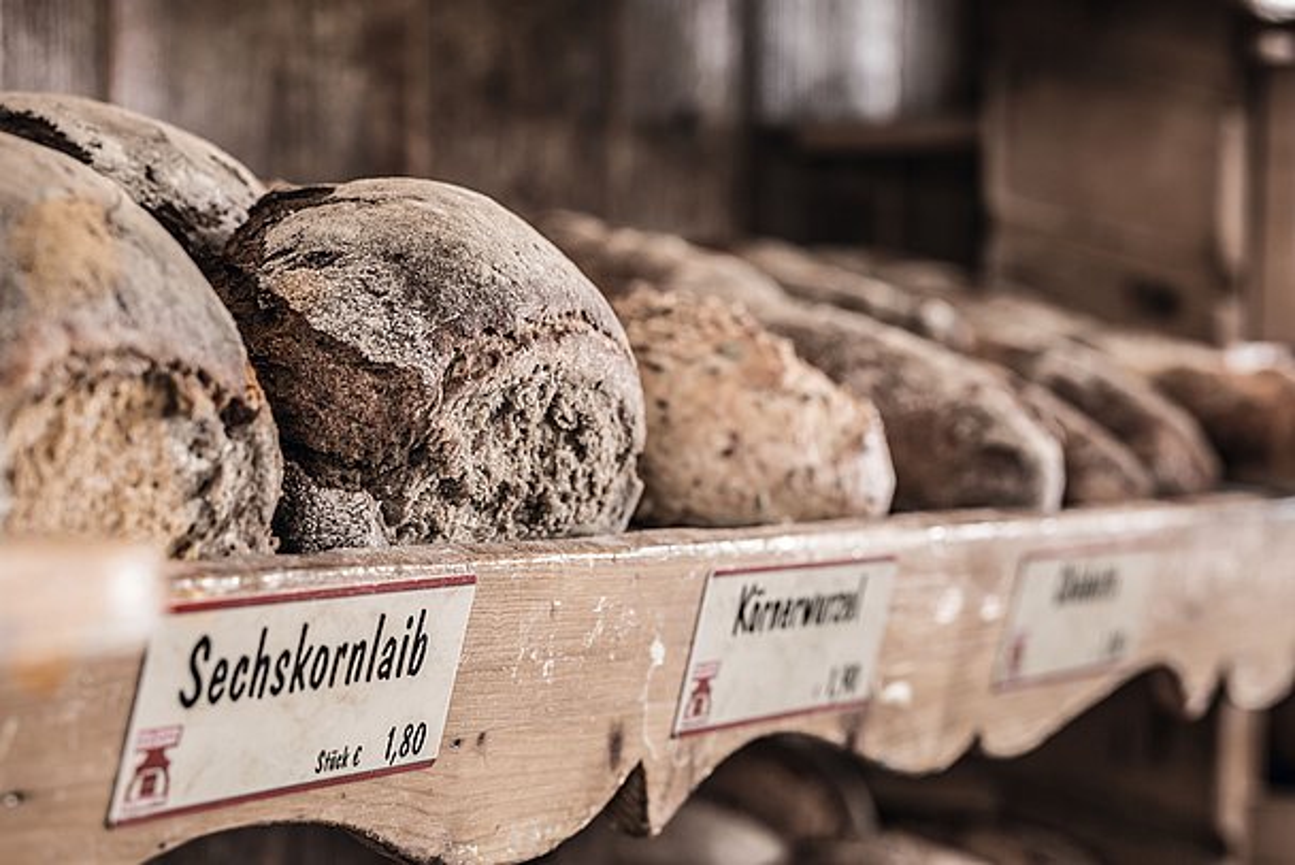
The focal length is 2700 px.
[INFO] far object the paper label at 288,693 vs the surface at 942,399: the surface at 942,399
[INFO] the cracked bread crust at 433,371 depth estimate: 83 cm
[INFO] viewer distance to the surface at 1129,523: 124 cm
